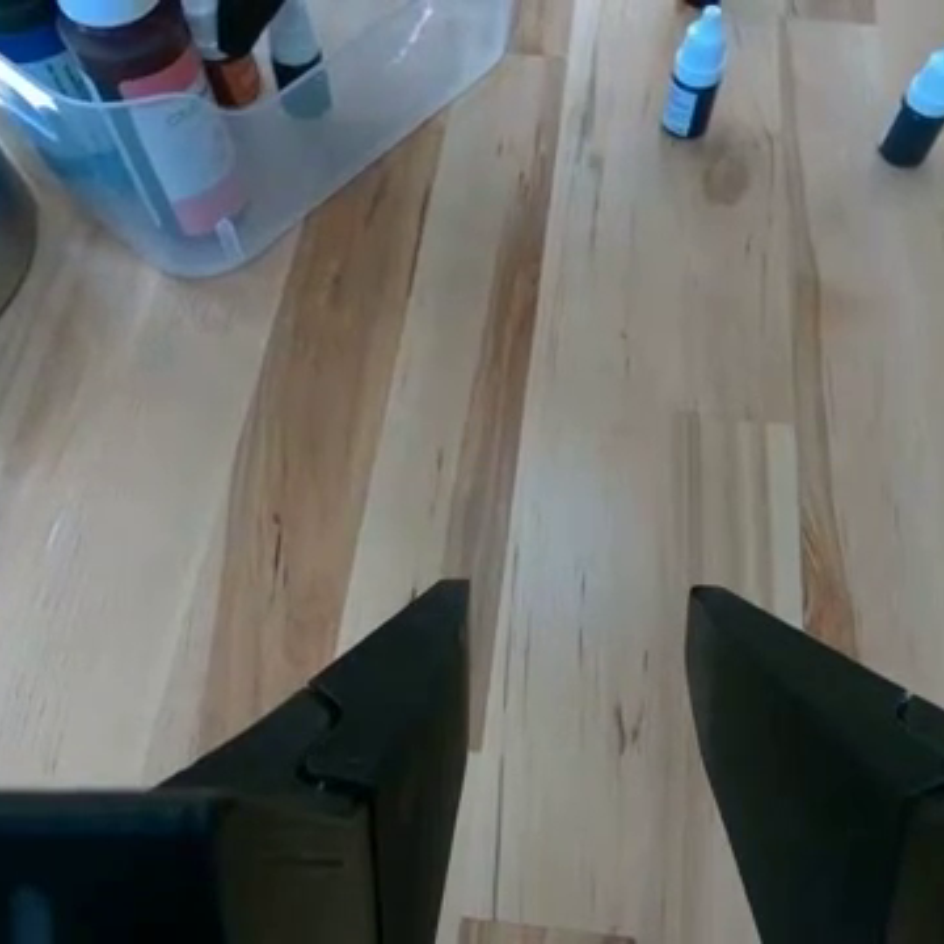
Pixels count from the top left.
Does the white cap at [940, 82] lie left or right of the jaws? Answer in JSON.
Answer:
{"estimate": "right"}
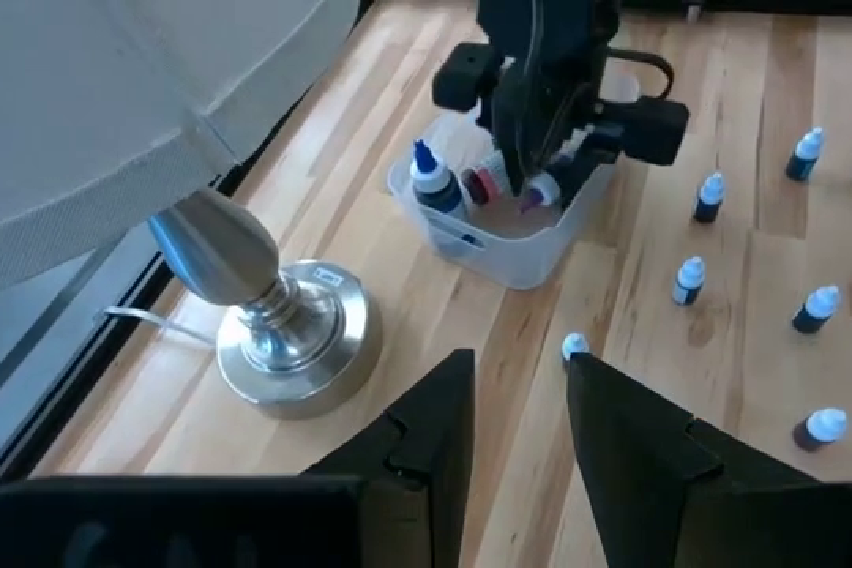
Does the white cap at [829, 420] lie left or right of the jaws? Answer in JSON.
Answer:
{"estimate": "right"}
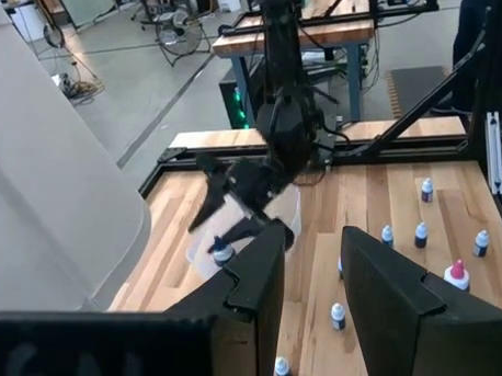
Does the bottle at [455, 272] lie left or right of the jaws? Answer in JSON.
Answer:
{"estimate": "right"}
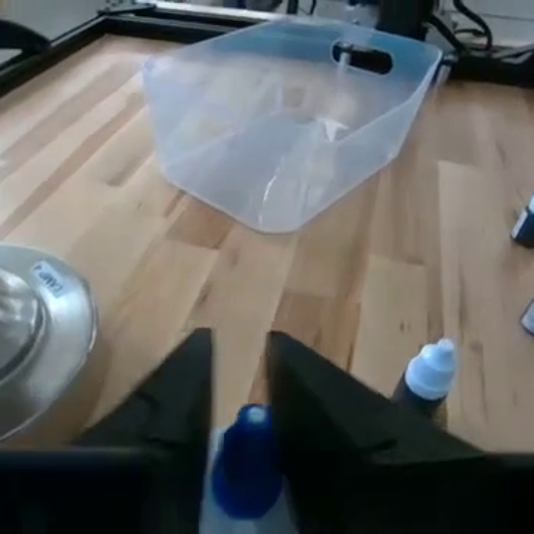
Does the white cap at [432, 365] lie left or right of the jaws? Answer in JSON.
Answer:
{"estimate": "right"}
